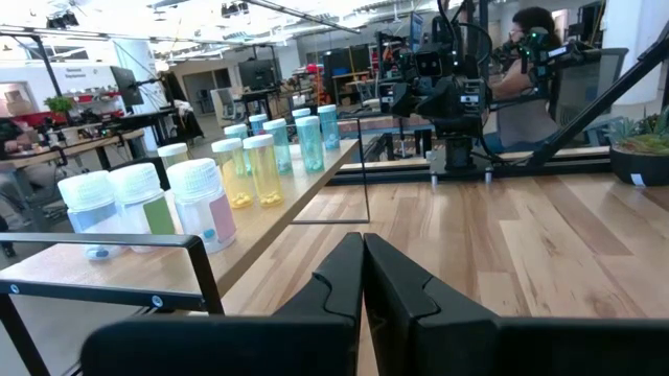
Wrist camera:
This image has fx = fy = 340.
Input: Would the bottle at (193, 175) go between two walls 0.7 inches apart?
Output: nope
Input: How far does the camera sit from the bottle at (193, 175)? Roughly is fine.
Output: ~9 inches
